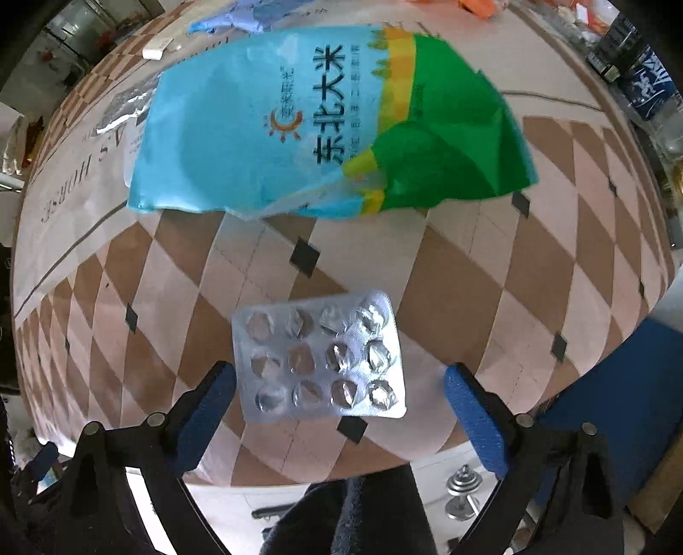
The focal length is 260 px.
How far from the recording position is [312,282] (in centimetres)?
12.0

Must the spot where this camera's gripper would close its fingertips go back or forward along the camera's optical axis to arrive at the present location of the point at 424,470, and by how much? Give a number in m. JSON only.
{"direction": "forward", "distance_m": 0.579}

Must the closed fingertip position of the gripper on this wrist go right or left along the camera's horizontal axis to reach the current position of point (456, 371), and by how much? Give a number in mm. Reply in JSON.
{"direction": "right", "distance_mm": 51}

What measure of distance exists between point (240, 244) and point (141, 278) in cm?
7.6

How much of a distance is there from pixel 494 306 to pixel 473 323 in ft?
0.047

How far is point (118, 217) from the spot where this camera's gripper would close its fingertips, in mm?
186

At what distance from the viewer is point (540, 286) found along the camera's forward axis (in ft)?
0.358

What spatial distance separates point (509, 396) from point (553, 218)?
10.3 cm

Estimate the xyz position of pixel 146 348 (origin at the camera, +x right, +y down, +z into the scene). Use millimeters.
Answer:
(-119, 36, 128)

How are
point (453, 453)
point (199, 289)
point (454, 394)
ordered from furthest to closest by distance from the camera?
1. point (453, 453)
2. point (199, 289)
3. point (454, 394)

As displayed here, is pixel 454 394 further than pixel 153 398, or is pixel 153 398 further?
pixel 153 398

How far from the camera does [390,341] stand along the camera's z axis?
115 mm

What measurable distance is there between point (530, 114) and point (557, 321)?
14.0 cm

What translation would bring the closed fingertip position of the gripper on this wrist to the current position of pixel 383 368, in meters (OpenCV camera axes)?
(0.019, -0.001, -0.015)

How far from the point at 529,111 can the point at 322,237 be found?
0.570 feet

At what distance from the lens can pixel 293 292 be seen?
0.121m

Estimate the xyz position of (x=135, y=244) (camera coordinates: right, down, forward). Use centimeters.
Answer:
(-13.3, -3.0, 13.2)

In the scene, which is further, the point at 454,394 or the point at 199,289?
the point at 199,289

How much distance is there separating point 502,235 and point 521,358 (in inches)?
2.55

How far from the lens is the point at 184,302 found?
4.97 inches

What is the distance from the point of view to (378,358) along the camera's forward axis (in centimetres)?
11.5

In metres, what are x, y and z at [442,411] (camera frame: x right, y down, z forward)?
(0.051, 0.059, 0.111)

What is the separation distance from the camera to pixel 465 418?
0.290ft

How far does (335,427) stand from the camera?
0.381 ft

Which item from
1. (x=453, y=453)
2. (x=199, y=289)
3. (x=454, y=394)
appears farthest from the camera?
(x=453, y=453)

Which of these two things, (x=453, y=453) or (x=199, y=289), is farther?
(x=453, y=453)

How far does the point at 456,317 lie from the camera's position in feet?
0.370
